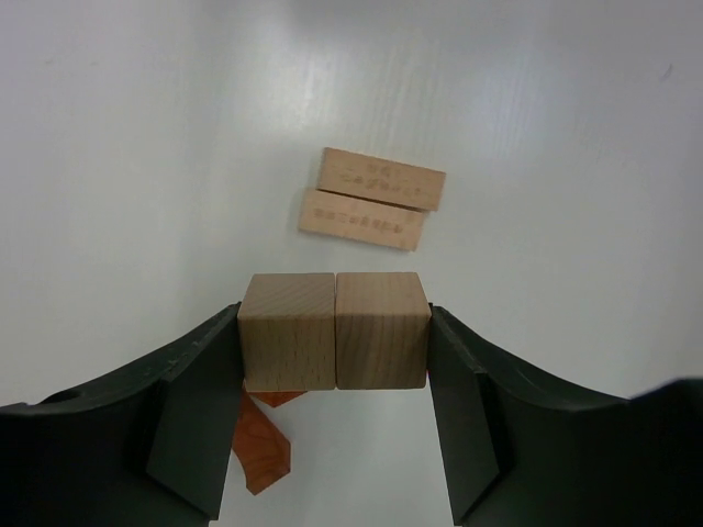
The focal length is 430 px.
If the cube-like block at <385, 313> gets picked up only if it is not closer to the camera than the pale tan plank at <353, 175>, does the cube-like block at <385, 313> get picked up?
no
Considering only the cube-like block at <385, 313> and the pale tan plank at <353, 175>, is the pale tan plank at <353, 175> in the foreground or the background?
the background
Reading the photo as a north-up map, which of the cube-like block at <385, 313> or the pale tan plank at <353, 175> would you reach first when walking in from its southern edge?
the cube-like block
